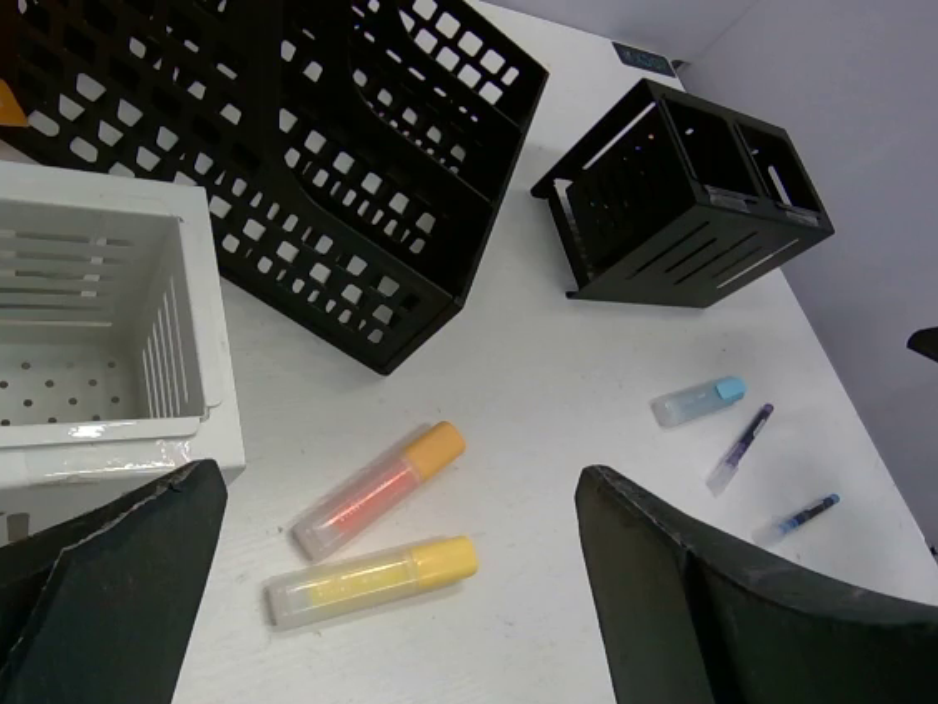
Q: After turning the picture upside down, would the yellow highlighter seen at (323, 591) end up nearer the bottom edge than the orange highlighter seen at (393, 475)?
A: no
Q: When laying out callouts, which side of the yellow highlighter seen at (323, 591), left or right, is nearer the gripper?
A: right
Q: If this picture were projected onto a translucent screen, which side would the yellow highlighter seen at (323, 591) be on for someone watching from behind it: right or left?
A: right
